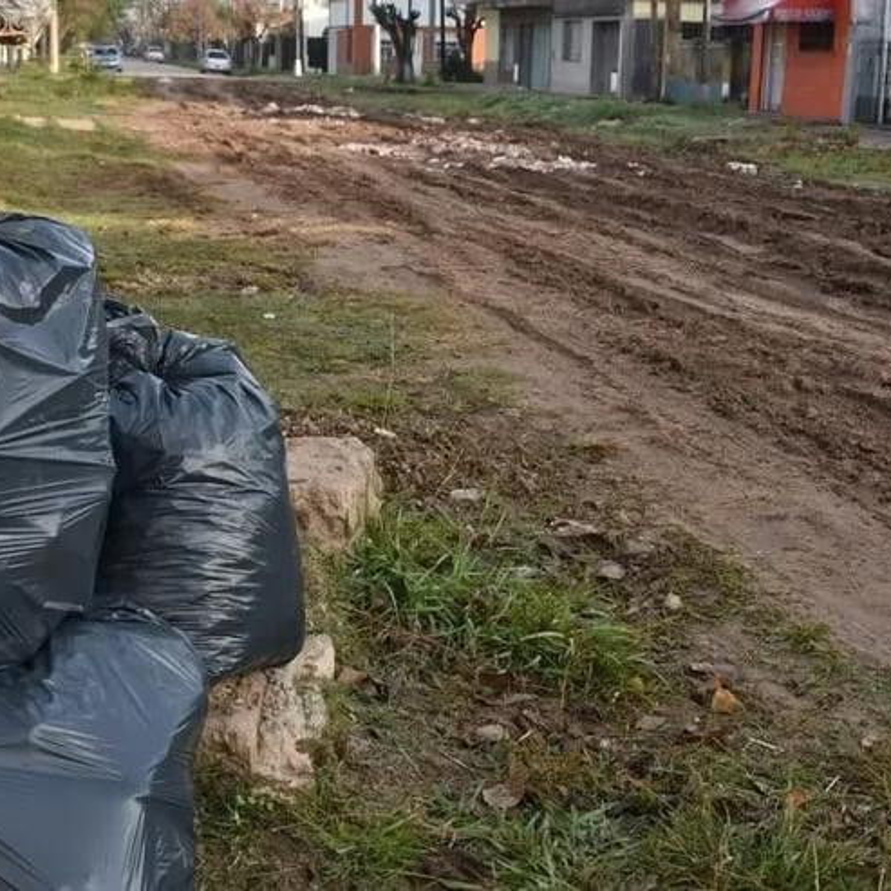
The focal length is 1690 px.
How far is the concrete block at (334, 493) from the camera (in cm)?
505.5
